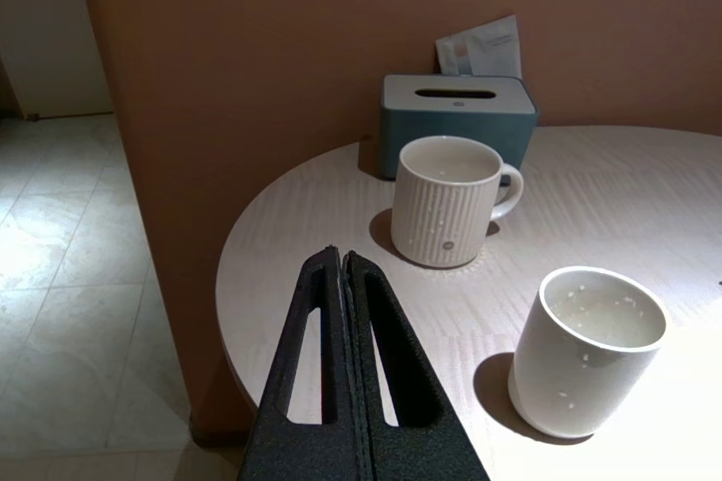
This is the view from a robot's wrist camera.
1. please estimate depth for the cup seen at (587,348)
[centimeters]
29.4
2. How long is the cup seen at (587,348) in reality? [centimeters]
11.8
